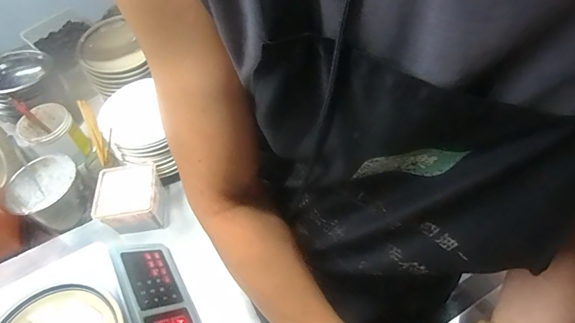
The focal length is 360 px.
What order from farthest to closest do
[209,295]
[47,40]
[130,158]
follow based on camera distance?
[47,40] > [209,295] > [130,158]

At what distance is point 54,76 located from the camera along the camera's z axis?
0.935m

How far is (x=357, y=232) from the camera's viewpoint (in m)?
0.375

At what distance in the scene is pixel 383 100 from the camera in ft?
0.788

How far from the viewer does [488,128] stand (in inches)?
9.74

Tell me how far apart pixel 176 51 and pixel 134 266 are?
0.498 m

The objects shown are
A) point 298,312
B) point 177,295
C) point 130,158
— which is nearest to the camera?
point 298,312

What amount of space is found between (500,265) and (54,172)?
867mm

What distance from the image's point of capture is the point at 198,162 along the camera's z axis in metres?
0.330

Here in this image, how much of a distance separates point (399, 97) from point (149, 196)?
1.896 ft

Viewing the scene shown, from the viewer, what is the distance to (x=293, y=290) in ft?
1.265

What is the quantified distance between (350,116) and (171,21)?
0.447 ft

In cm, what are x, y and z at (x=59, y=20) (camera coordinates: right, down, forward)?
(-73.9, -45.8, 114.0)

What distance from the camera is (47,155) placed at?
0.783 meters

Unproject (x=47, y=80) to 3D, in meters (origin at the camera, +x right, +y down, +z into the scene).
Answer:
(-0.626, -0.211, 0.919)

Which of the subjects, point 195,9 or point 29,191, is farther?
point 29,191

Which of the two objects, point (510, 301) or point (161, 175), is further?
point (161, 175)

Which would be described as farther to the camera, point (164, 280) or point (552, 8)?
point (164, 280)

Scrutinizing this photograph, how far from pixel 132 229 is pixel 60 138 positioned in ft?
0.939

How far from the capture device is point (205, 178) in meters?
0.341

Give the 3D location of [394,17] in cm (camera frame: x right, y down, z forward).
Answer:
(6.0, -8.1, 20.5)

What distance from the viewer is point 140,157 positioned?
0.722 meters

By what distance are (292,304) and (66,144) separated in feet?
2.337
